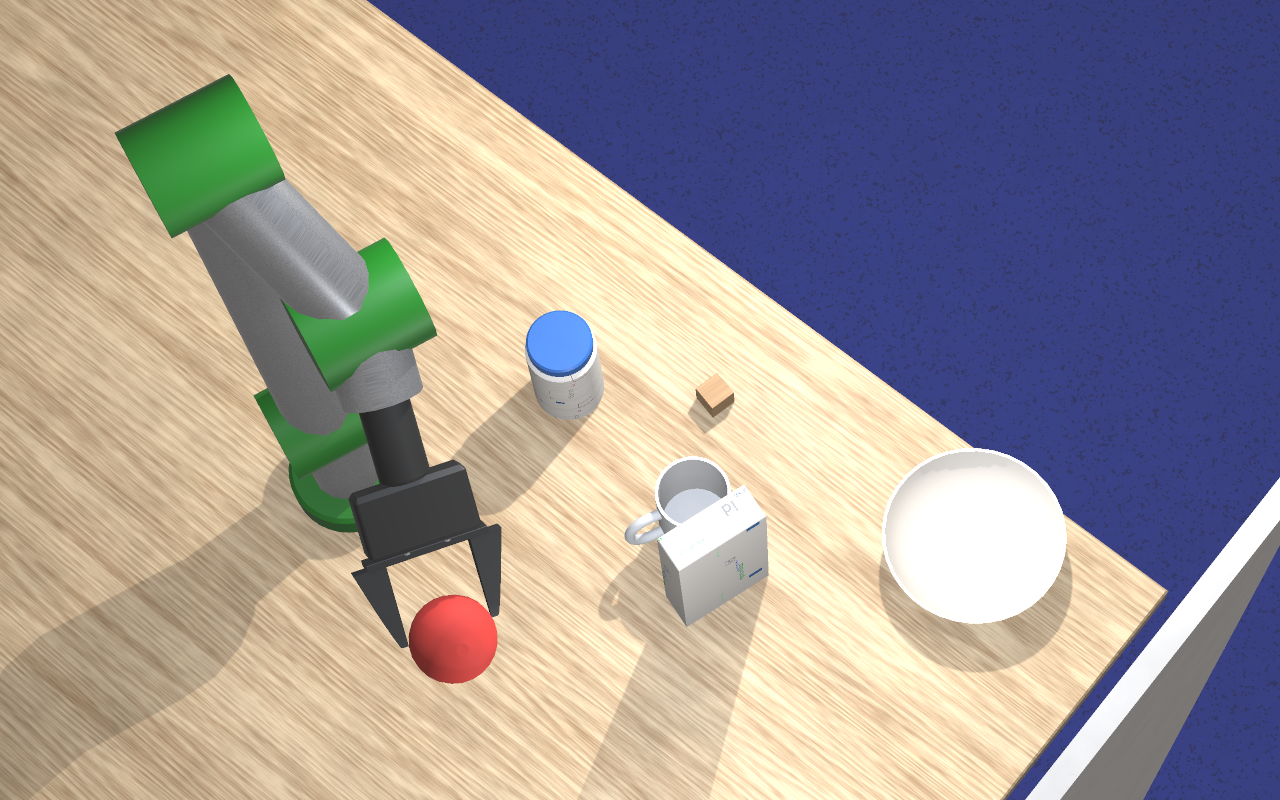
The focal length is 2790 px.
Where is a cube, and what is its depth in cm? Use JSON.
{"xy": [715, 395], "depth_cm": 267.1}
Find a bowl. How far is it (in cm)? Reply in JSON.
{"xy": [974, 535], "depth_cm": 263.2}
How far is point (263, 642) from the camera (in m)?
2.637
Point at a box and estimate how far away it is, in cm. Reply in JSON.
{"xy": [714, 555], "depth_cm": 247.2}
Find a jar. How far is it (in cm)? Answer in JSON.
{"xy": [564, 365], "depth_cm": 258.0}
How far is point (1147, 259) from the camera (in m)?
3.569
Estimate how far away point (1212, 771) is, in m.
3.336
